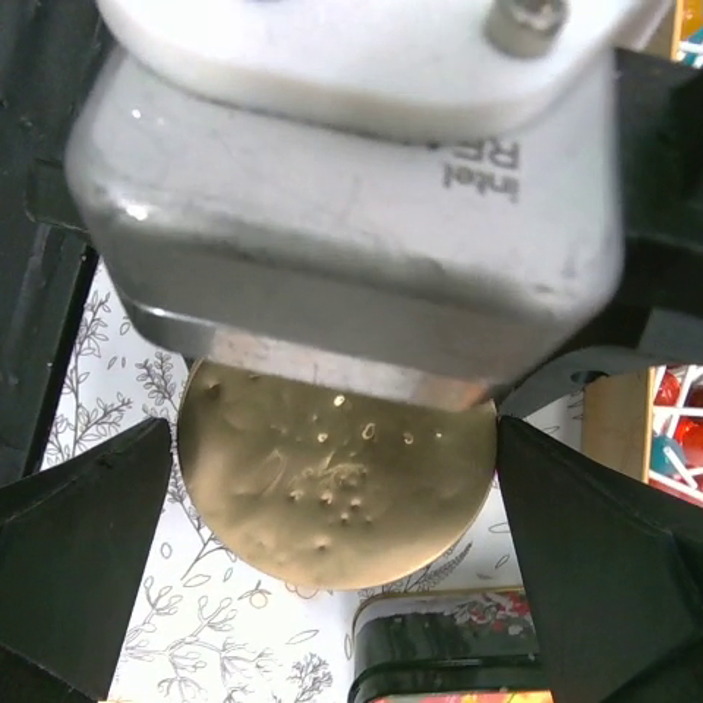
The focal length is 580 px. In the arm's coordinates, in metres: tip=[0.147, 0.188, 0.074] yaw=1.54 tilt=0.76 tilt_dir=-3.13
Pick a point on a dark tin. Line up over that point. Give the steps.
Dark tin: at (465, 640)
Going straight down, the gripper lands at: (332, 432)
Error right in the picture ≈ 0.042 m
Error up in the picture ≈ -0.079 m
Picture right, in the arm's axes = (cos(yaw), sin(yaw)) = (cos(1.54), sin(1.54)) = (0.031, 1.000)
Picture up, in the arm's axes = (-sin(yaw), cos(yaw)) = (-1.000, 0.031)
Move = error right * picture right + error up * picture up = 0.042 * (0.031, 1.000) + (-0.079) * (-1.000, 0.031) = (0.080, 0.040) m
Goal = tip + move = (0.147, 0.188) + (0.080, 0.040) = (0.227, 0.228) m
Distance to move = sqrt(0.080^2 + 0.040^2) = 0.089 m
Lined up already (within 0.02 m)? 0.089 >= 0.02, so no
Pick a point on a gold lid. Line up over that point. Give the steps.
Gold lid: at (331, 489)
Going straight down, the gripper lands at: (332, 432)
Error right in the picture ≈ 0.000 m
Error up in the picture ≈ -0.014 m
Picture right, in the arm's axes = (cos(yaw), sin(yaw)) = (cos(1.54), sin(1.54)) = (0.031, 1.000)
Picture up, in the arm's axes = (-sin(yaw), cos(yaw)) = (-1.000, 0.031)
Move = error right * picture right + error up * picture up = 0.000 * (0.031, 1.000) + (-0.014) * (-1.000, 0.031) = (0.014, 0.000) m
Goal = tip + move = (0.147, 0.188) + (0.014, 0.000) = (0.161, 0.188) m
Distance to move = sqrt(0.014^2 + 0.000^2) = 0.014 m
Lined up already (within 0.02 m)? 0.014 < 0.02, so yes
